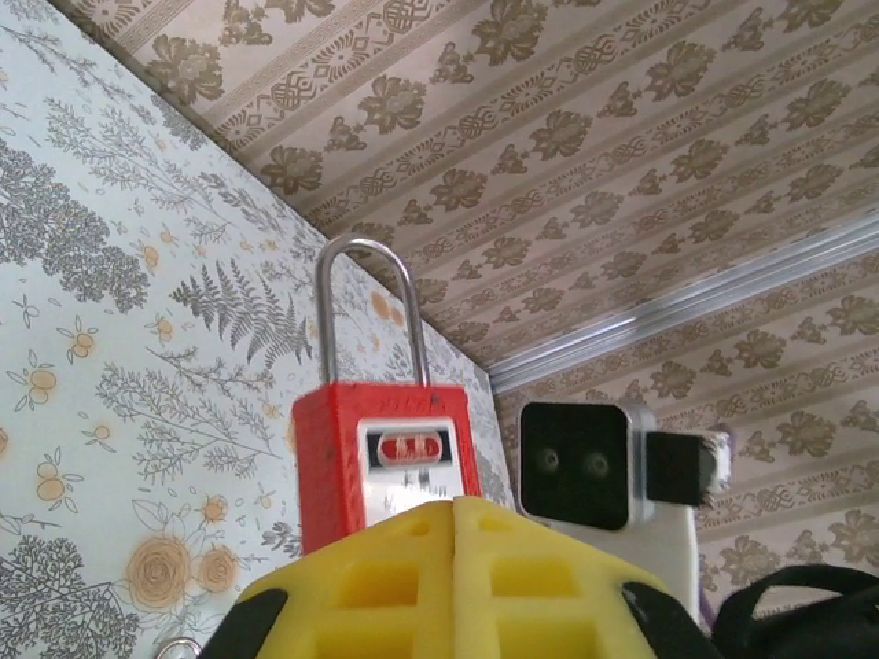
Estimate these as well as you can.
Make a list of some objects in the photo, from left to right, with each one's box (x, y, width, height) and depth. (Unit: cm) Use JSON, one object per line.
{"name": "red padlock", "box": [293, 235, 186, 318], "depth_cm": 11.3}
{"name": "black camera module", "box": [519, 402, 110, 128], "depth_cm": 17.9}

